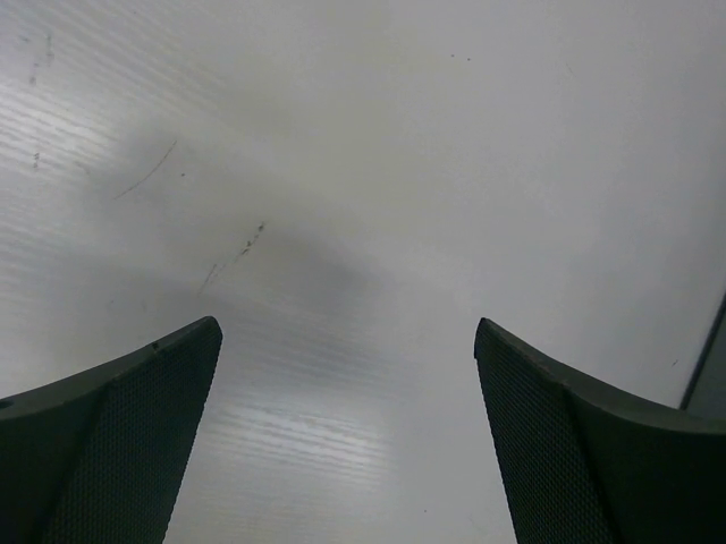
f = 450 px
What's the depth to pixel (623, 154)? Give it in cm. 33.3
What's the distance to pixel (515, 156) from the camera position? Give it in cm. 28.4
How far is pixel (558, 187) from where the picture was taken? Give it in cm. 30.8
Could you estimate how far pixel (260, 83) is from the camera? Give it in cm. 20.5
